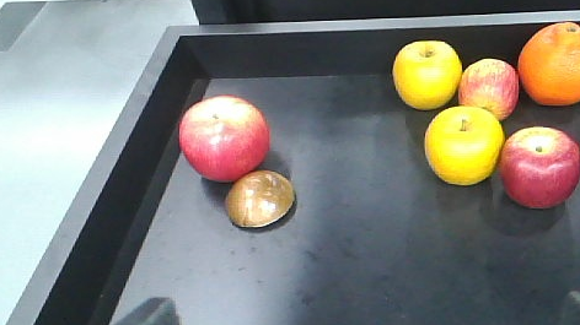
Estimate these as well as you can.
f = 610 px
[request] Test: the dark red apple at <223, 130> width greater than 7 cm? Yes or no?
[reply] yes
